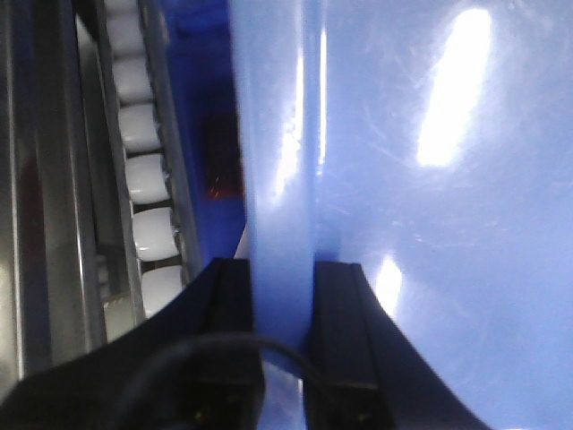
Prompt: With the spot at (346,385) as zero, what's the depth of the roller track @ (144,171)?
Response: ~20.7 cm

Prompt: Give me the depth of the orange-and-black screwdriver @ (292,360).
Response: I don't see an orange-and-black screwdriver.

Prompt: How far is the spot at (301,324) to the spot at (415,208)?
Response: ~7.1 cm

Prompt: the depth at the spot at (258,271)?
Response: ~9.6 cm

